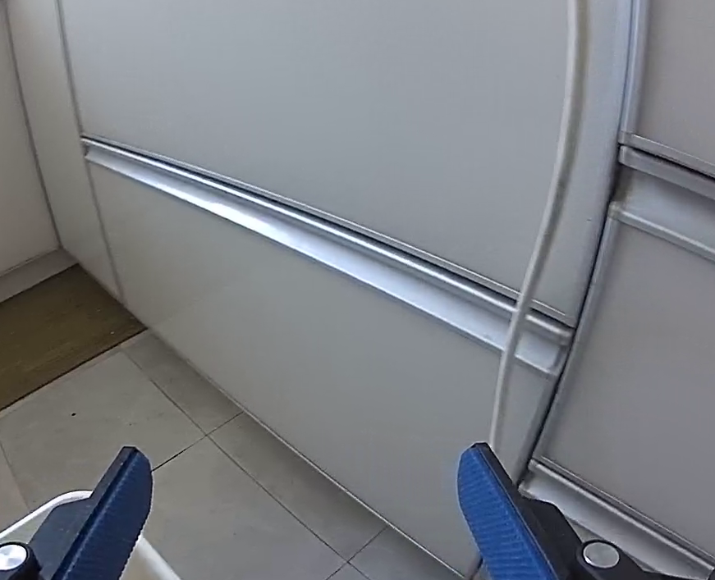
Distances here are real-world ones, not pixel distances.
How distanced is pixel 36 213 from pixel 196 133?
0.794 m

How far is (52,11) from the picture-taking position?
574 millimetres

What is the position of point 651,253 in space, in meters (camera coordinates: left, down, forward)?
(-0.143, -0.020, 0.216)

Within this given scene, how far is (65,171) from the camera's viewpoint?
2.678 ft

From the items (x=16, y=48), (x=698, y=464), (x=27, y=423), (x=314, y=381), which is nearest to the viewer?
(x=698, y=464)

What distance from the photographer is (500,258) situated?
11.23 inches

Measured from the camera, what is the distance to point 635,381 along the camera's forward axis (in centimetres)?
24.8

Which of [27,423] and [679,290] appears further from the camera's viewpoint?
[27,423]

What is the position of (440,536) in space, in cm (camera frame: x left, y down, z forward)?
(-8.6, 23.7, 44.9)

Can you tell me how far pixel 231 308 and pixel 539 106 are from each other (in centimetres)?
41.1

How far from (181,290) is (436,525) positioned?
0.424 m

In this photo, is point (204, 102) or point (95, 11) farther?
point (95, 11)

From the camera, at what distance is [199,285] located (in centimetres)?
58.4

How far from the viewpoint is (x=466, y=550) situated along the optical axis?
16.77 inches

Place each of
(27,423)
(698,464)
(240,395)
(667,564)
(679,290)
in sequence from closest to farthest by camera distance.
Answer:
(679,290)
(698,464)
(667,564)
(240,395)
(27,423)

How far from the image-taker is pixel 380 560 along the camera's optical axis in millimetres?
555

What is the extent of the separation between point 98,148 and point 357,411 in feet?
1.741

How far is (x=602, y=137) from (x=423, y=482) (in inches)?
13.04

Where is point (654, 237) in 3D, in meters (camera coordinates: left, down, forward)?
(-0.143, -0.027, 0.212)

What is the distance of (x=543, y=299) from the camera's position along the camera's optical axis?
27.4 centimetres

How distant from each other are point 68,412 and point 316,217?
24.91 inches

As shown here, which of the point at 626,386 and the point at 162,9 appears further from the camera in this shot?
the point at 162,9

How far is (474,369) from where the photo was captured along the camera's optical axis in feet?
1.091
